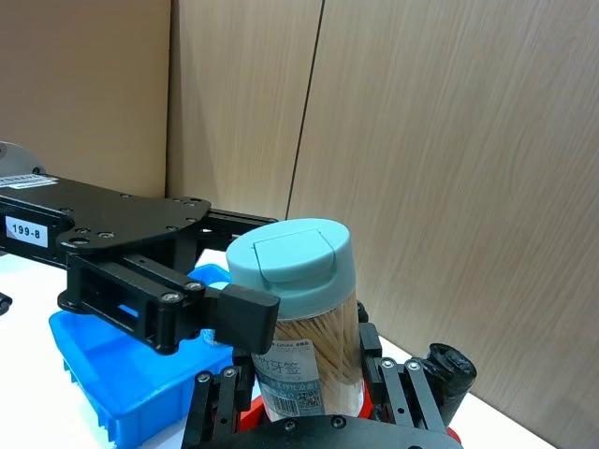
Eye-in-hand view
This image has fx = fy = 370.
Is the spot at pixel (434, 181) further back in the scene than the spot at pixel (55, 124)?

No

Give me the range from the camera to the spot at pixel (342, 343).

13.4cm

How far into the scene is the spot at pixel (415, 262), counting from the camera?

55.4cm

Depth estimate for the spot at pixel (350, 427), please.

10.8cm

